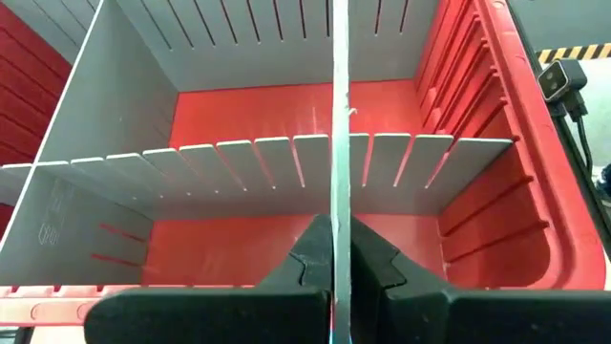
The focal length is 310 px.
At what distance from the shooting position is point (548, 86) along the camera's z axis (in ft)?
1.44

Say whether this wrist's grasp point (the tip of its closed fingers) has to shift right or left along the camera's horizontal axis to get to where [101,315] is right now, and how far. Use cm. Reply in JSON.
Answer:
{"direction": "left", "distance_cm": 3.3}

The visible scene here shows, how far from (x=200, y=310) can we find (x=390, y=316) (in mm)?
36

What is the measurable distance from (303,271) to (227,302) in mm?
32

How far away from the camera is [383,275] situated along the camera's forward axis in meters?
0.06

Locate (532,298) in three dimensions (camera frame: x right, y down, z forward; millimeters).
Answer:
(25, 14, 34)

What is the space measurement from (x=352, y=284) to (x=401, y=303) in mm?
29

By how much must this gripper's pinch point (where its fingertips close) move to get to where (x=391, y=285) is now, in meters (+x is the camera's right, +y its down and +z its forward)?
(0.006, 0.002, -0.051)

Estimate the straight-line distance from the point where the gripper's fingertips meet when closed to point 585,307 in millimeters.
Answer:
78

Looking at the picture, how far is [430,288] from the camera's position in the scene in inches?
2.25

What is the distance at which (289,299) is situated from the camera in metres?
0.04

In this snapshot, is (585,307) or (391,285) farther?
(391,285)

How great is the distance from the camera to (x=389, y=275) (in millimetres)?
62

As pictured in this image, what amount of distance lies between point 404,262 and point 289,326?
0.04 metres

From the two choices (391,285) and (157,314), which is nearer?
(157,314)

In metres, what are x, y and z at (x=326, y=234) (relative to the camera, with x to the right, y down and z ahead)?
(0.005, 0.016, 0.084)

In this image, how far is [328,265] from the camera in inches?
2.65

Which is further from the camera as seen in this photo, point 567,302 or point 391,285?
point 391,285

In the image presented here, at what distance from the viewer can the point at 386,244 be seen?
0.08 m

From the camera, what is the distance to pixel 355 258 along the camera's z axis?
0.249ft

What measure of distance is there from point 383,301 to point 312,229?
1.34 inches

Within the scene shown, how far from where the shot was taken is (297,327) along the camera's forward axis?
0.114 ft

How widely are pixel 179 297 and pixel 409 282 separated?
4.3 cm

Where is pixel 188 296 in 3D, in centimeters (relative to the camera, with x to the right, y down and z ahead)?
(-1.3, 1.4, 3.4)
